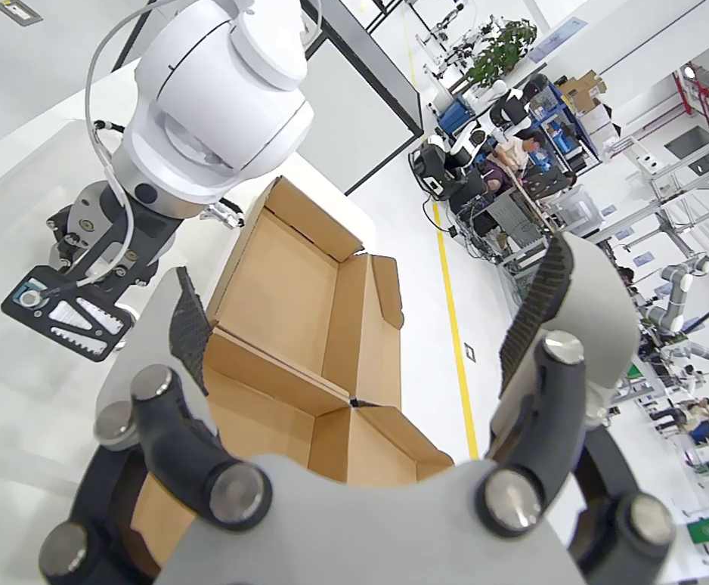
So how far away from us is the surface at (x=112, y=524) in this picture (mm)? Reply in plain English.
The camera sees the surface at (x=112, y=524) at a depth of 74 millimetres.
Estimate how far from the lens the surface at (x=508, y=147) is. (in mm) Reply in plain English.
The camera sees the surface at (x=508, y=147) at a depth of 4099 millimetres.
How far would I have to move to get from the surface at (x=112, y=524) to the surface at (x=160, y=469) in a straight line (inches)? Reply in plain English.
The surface at (x=112, y=524) and the surface at (x=160, y=469) are 0.7 inches apart.
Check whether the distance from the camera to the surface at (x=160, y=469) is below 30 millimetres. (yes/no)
no
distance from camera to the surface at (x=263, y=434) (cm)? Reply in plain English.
The distance between the lens and the surface at (x=263, y=434) is 46.7 centimetres.
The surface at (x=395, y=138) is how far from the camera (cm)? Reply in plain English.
The surface at (x=395, y=138) appears at a camera distance of 102.7 centimetres.
